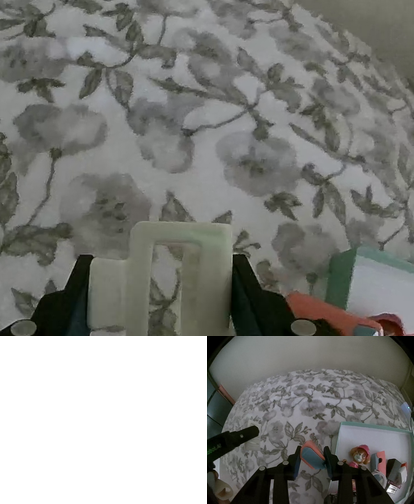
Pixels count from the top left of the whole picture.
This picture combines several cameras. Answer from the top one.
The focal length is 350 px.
[request] Report the depth value at the spot at 260,330. Use a full sentence.
[reply] The spot at 260,330 appears at a camera distance of 3.2 inches.
[request] Find out if the spot at 10,48 is farther than 20 inches from the camera
Return a boolean.
[reply] False
[request] Verify: the spot at 251,198 has smaller depth from the camera than the spot at 284,80. Return a boolean.
[reply] True
[request] Please tell me the depth of the spot at 19,86 as seen from the camera. Use a full sentence.
[reply] The spot at 19,86 has a depth from the camera of 9.3 inches.
[request] What depth does the camera see the spot at 296,127 at? Use a full sentence.
[reply] The spot at 296,127 sits 12.7 inches from the camera.
[request] How far away does the spot at 253,59 sit from the point where this was shot? Use a full sentence.
[reply] The distance from the camera to the spot at 253,59 is 13.5 inches.
[request] Please estimate how far the spot at 284,80 lies from the spot at 10,48. Use a full sentence.
[reply] Measured point to point, the spot at 284,80 and the spot at 10,48 are 10.4 inches apart.
